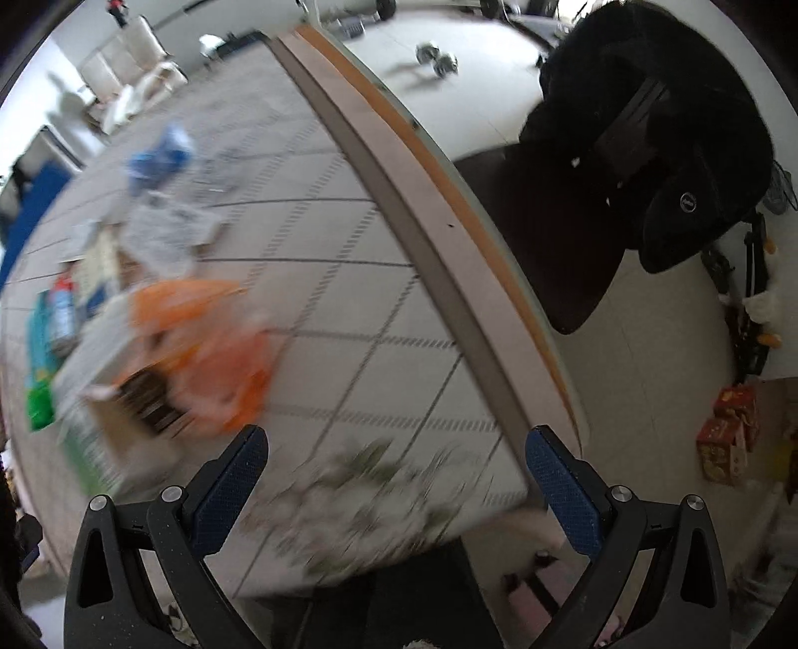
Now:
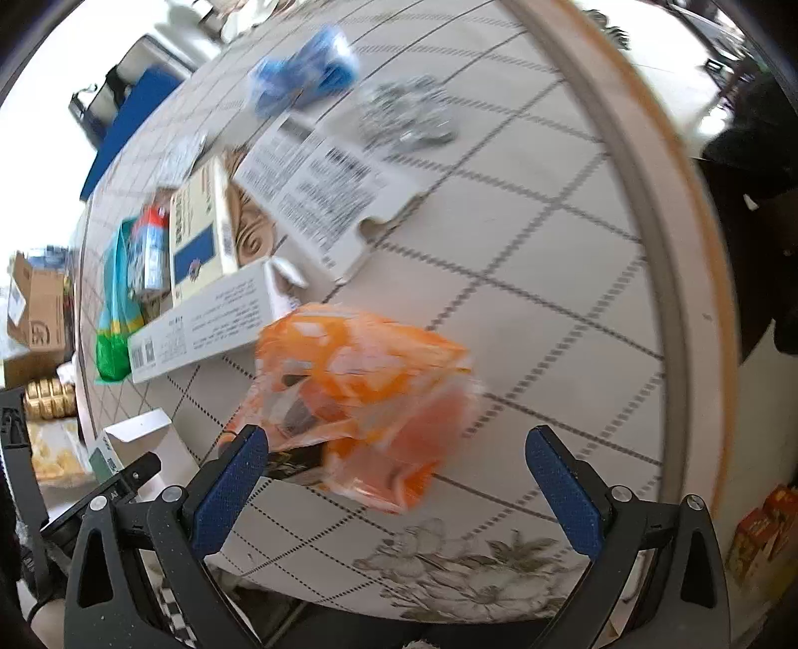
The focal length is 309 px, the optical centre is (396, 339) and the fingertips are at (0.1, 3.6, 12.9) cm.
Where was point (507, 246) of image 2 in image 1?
[278, 235]
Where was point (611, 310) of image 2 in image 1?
[357, 248]
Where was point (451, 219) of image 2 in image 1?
[245, 231]
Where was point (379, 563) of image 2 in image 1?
[257, 517]
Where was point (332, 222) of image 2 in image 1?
[177, 253]
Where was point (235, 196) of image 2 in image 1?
[119, 255]
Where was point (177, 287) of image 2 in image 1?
[82, 330]
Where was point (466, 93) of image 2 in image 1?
[255, 151]
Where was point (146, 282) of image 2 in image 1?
[59, 334]
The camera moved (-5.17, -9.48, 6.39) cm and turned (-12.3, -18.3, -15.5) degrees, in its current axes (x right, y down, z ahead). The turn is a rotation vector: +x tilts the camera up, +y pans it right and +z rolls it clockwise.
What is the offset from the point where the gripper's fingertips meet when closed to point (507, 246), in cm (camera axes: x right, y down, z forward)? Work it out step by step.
In image 1: (278, 235)
Lens distortion: too large to triangulate
Depth ≈ 15.4 cm
Right of the camera ≈ 6.0 cm
Down from the camera ≈ -5.0 cm
Offset = (right, down, depth) - fingertips = (6.0, -5.0, 15.4) - (0.1, 3.6, 12.9) = (5.9, -8.6, 2.5) cm
Is that point where the fingertips would close? no
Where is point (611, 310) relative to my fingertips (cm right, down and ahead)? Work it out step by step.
In image 1: (357, 248)
Lens distortion: noticeable, but triangulation still works here
Corrected for the turn = (357, 248) rotated by (12.3, 18.3, 15.5) degrees = (496, 173)
Disparity in y = 173 - 310 = -137 px
Pixels from centre = 173 - 339 = -166 px
Depth = (focal length × move down - pixels from centre × move ahead) / disparity = (309 × (-9.48) - (-166) × 6.39) / (-137) = (-2929.32 - (-1060.74)) / (-137) = -1868.58 / (-137) = 13.6 cm
Right of the camera ≈ 11.6 cm
Down from the camera ≈ -1.6 cm
Offset = (right, down, depth) - fingertips = (11.6, -1.6, 13.6) - (0.1, 3.6, 12.9) = (11.5, -5.2, 0.7) cm
Is that point where the fingertips would close? no
